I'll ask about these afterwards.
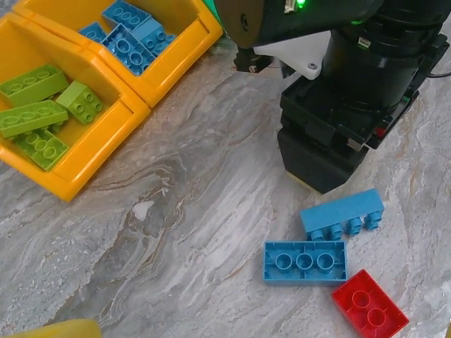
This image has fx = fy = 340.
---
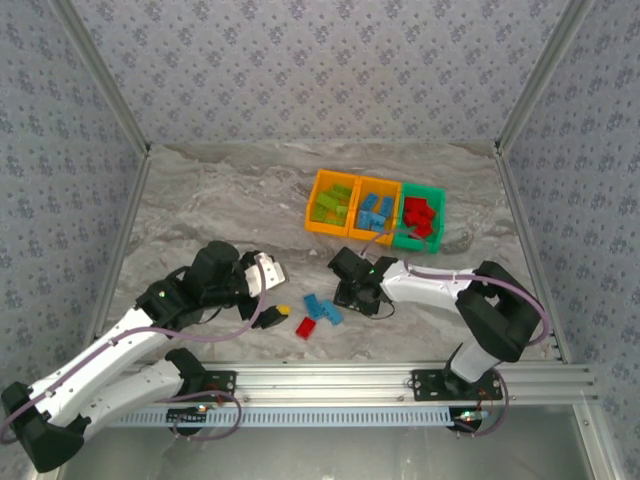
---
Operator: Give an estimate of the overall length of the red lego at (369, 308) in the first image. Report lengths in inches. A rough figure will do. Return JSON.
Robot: {"answer_in": 2}
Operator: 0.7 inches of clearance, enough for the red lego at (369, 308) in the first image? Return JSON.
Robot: {"answer": false}
